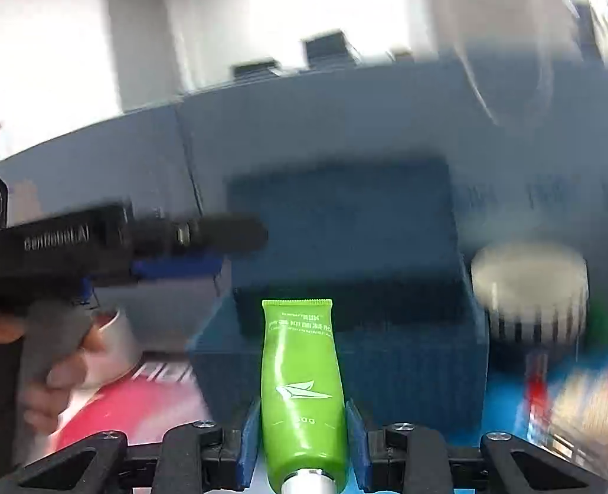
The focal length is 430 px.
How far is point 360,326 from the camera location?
38.7cm

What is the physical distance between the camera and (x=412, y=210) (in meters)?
0.368

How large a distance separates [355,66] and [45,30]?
2.861 metres

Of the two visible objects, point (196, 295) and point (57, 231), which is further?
point (196, 295)

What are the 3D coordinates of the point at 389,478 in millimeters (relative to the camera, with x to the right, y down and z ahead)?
(19, 50, 86)

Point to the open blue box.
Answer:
(346,364)

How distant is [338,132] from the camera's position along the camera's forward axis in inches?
15.13

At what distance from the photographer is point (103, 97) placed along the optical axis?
9.290 feet

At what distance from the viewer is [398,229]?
1.213 feet

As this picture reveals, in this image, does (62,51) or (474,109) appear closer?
(474,109)

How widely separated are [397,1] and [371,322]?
3725mm

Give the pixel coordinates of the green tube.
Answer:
(300, 388)

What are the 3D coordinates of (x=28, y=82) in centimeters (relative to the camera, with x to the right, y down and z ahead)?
(-165.3, -106.0, 217.7)

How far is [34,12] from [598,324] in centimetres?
314.1

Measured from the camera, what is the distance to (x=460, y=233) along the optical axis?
397mm

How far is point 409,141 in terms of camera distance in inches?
14.84

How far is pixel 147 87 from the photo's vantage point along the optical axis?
3360mm

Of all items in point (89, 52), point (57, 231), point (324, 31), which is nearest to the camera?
point (57, 231)

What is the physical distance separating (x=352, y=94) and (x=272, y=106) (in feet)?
0.235
